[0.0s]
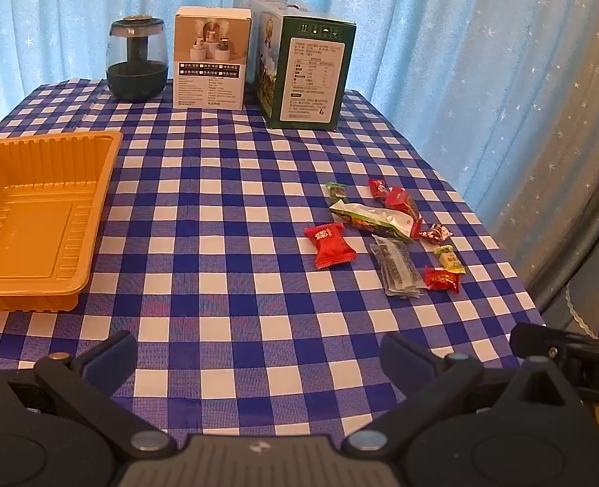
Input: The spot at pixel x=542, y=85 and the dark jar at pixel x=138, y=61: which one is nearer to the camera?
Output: the dark jar at pixel x=138, y=61
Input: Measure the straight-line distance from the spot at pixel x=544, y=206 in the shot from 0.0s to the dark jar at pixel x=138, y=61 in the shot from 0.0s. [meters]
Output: 1.30 metres
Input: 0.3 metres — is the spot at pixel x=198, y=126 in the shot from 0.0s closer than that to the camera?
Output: no
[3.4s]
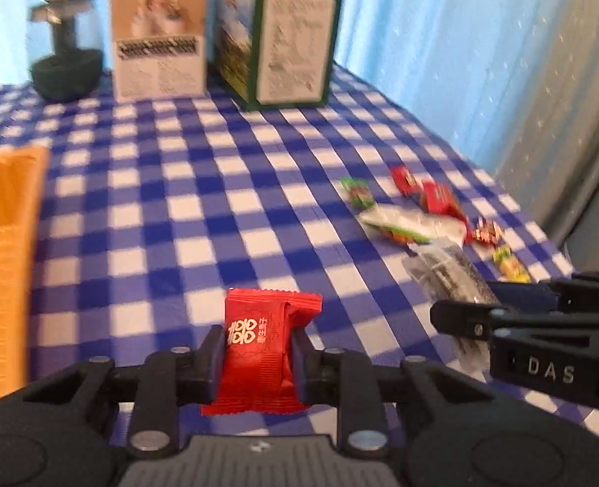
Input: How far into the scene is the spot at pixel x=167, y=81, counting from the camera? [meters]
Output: 0.47 metres
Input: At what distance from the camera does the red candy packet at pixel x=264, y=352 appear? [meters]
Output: 0.13 metres
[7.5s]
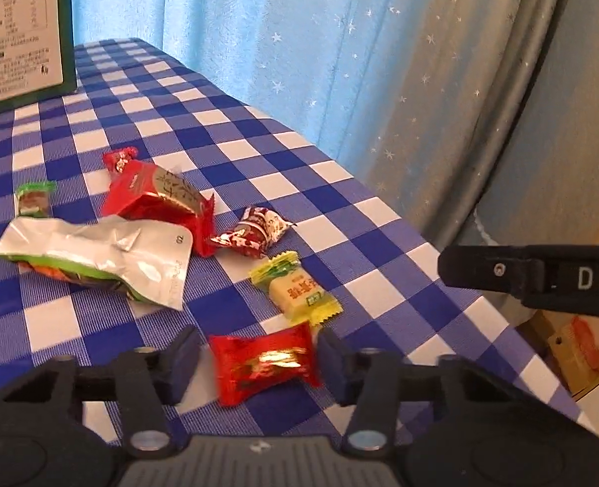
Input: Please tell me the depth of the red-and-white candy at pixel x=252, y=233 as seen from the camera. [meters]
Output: 0.20 metres
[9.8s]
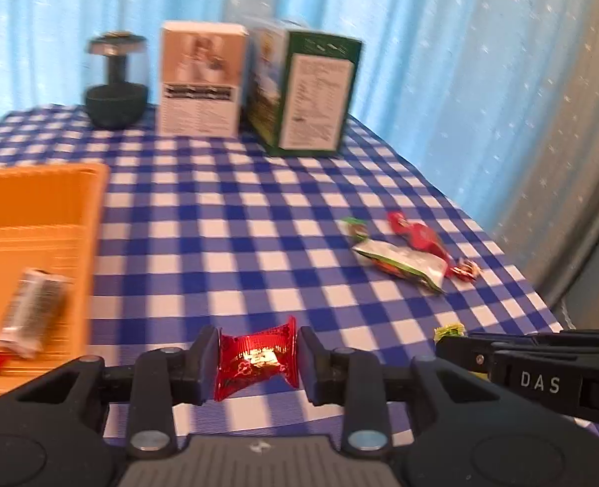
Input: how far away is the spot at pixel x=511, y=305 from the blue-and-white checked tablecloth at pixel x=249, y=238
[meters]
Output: 0.33 metres
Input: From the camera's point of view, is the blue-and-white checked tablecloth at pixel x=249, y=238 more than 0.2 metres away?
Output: yes
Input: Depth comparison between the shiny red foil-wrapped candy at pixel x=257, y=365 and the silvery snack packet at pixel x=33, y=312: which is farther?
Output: the silvery snack packet
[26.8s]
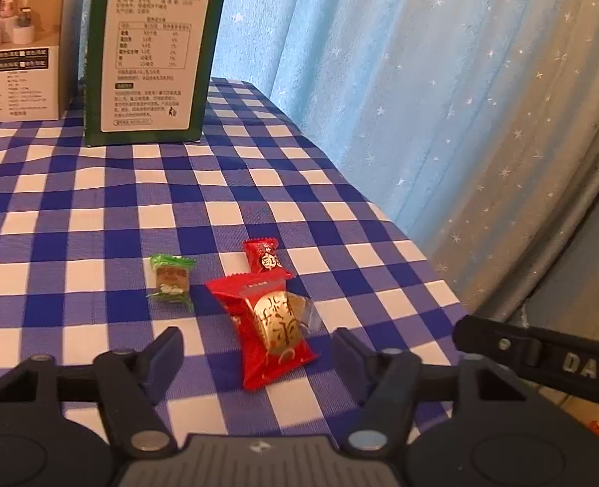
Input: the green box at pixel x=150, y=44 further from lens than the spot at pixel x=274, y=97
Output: no
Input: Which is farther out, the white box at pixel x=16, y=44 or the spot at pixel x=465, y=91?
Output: the spot at pixel x=465, y=91
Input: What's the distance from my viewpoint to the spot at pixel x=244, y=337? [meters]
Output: 0.21 metres
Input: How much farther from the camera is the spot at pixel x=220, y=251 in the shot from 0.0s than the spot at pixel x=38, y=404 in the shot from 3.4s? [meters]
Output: 0.34 metres
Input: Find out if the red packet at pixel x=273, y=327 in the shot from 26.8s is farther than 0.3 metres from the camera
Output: no
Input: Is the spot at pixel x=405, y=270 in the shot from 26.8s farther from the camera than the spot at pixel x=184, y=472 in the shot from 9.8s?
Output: yes
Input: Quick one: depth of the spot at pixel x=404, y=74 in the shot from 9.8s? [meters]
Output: 0.85 metres
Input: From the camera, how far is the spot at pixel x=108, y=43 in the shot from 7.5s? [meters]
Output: 0.50 metres
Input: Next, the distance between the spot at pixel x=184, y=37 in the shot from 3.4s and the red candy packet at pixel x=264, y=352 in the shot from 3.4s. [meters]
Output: 0.47 metres
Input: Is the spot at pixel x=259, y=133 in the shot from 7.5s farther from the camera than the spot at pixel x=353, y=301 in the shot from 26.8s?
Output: yes
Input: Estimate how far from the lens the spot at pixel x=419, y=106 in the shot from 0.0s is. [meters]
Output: 0.94 metres
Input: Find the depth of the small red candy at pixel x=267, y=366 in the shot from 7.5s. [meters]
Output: 0.15 metres
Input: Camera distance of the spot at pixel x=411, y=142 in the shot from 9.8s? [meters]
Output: 0.95 metres
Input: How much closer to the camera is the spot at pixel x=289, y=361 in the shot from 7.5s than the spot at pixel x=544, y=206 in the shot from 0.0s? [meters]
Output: 0.95 metres
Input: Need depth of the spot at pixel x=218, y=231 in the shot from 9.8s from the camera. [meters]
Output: 0.40 metres
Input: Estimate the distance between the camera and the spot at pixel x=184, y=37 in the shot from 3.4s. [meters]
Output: 0.43 metres
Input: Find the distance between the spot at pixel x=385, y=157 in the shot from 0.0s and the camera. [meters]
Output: 0.62 metres
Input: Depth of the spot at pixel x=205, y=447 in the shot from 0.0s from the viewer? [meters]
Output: 0.06 metres
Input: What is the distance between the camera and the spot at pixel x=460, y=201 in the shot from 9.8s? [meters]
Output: 1.02 metres
